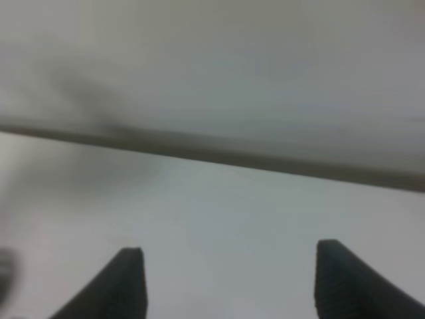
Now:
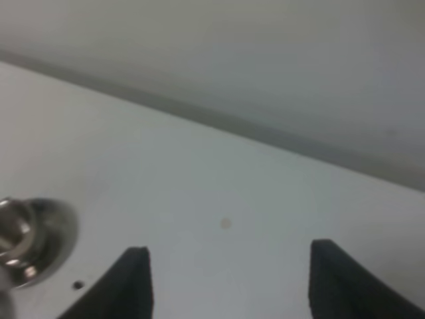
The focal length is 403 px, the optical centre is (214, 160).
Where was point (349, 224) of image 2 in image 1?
[232, 222]
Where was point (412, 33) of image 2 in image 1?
[206, 48]
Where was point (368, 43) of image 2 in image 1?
[186, 62]
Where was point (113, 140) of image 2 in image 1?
[56, 186]
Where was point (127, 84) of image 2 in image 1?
[71, 126]
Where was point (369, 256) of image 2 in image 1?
[246, 250]
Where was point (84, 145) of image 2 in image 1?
[36, 196]
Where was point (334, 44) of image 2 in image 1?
[166, 68]
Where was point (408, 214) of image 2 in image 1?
[281, 200]
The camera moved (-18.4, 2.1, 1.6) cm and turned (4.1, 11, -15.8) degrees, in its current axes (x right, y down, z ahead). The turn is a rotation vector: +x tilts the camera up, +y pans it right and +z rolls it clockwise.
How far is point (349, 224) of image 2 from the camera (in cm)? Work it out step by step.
Same point in image 1: (232, 222)
Lens distortion: small
Corrected for the turn = (232, 222) rotated by (-4.1, -11, 15.8) degrees = (133, 245)
Disparity in x = 133 - 349 = -216 px
Pixels from centre = 133 - 214 = -81 px
Depth = (focal length * move right - pixels from centre * move ahead) / disparity = (403 * (-18.4) - (-81) * 1.6) / (-216) = (-7415.2 - (-129.6)) / (-216) = -7285.6 / (-216) = 33.7 cm
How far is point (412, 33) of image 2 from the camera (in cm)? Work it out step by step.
Same point in image 1: (206, 48)
Lens distortion: small
Corrected for the turn = (206, 48) rotated by (-4.1, -11, 15.8) degrees = (156, 68)
Disparity in x = 156 - 412 = -256 px
Pixels from centre = 156 - 214 = -58 px
Depth = (focal length * move right - pixels from centre * move ahead) / disparity = (403 * (-18.4) - (-58) * 1.6) / (-256) = (-7415.2 - (-92.8)) / (-256) = -7322.4 / (-256) = 28.6 cm
